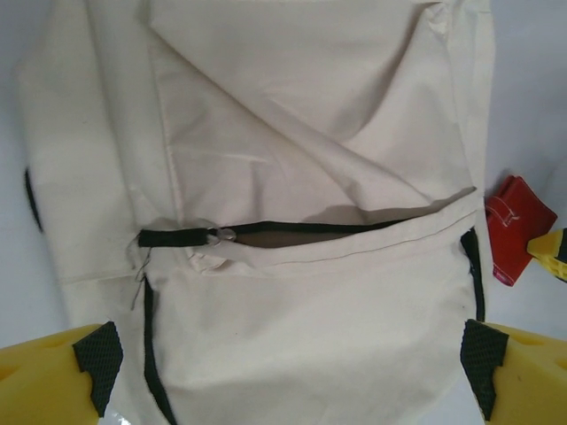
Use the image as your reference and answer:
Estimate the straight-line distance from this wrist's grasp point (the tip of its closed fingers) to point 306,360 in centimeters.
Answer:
18.7

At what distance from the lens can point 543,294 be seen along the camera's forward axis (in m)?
0.429

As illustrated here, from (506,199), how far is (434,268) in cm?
16.7

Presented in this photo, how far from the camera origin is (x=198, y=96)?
21.1cm

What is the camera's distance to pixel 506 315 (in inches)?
15.84

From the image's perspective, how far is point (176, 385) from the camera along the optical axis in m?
0.236

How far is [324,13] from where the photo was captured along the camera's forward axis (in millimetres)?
236

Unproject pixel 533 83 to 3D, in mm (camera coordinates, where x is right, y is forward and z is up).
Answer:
(313, 433, 159)

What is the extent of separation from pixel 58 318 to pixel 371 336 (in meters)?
0.231

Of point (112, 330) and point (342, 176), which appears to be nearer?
point (112, 330)

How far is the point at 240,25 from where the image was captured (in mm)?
218

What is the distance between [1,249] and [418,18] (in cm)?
32.9

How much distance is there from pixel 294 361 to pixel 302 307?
47mm

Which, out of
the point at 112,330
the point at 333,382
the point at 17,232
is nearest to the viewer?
the point at 112,330

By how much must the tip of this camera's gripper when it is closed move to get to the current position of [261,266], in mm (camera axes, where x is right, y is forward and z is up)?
(-16, 127, 0)

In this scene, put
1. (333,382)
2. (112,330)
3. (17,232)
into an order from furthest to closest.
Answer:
(333,382), (17,232), (112,330)

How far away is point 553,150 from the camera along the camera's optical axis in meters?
0.446

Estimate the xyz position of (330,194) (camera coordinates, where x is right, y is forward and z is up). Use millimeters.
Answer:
(32, 237, 11)

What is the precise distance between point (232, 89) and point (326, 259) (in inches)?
4.92

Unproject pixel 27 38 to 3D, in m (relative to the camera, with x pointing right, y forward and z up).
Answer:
(-0.169, 0.228, 0.113)

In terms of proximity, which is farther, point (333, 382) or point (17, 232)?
point (333, 382)

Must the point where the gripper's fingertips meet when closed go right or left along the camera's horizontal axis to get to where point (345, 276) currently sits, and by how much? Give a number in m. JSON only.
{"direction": "right", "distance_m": 0.042}

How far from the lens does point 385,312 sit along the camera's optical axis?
28.0cm

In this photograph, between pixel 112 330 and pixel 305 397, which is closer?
pixel 112 330

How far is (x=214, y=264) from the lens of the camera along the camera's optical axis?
0.733 feet

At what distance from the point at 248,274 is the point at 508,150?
0.363m

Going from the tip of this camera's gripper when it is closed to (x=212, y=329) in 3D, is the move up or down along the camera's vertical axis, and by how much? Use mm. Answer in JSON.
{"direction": "down", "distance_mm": 44}
